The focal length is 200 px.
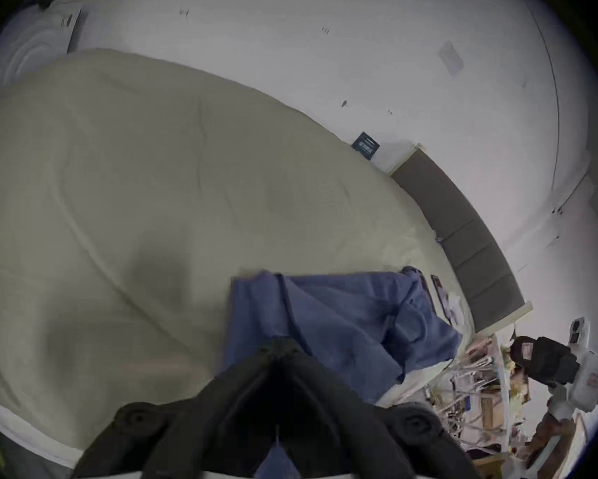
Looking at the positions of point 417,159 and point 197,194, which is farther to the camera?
point 417,159

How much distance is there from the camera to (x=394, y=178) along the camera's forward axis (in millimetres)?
1250

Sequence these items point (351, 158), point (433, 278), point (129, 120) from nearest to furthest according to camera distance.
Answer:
point (129, 120), point (433, 278), point (351, 158)

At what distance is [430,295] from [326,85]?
3.465 feet

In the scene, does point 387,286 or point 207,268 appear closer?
point 207,268

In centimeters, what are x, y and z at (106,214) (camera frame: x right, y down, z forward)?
(-16.3, -2.5, 11.9)

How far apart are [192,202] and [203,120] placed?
0.717ft

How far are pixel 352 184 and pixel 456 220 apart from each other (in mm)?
716

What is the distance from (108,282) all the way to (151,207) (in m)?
0.082

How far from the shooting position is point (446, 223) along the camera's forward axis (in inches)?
34.84

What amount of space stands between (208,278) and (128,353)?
0.285 ft

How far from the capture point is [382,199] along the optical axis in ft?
2.237

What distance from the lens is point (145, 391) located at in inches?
2.90

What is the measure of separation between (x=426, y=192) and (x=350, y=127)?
58.7 cm

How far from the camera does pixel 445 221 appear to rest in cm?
88.9

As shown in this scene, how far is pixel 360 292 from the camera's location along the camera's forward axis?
0.785 feet

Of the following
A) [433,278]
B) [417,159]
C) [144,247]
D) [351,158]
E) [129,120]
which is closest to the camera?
[144,247]

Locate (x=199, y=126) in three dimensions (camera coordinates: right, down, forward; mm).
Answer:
(-160, -191, 276)

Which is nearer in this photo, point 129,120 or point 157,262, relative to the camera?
point 157,262

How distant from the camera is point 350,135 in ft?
3.685

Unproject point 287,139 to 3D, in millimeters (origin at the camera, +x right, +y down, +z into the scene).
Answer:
(-25, -253, 471)

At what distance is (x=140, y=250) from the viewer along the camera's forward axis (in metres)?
0.126

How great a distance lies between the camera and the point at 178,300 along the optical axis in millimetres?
127
